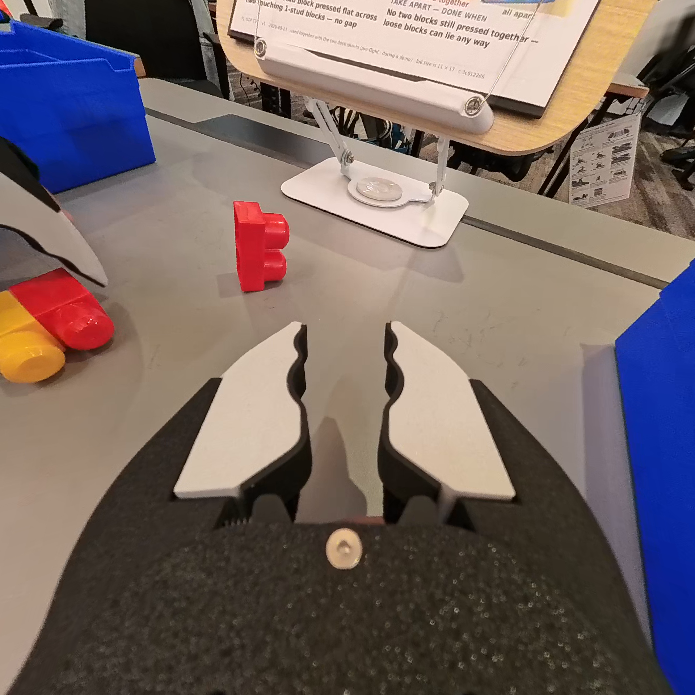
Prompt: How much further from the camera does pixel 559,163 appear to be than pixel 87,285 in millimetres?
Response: 1413

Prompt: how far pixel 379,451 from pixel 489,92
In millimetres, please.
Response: 275

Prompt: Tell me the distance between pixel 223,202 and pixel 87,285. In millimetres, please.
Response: 175

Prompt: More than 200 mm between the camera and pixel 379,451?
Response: No.

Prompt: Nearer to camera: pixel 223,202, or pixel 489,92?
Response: pixel 489,92

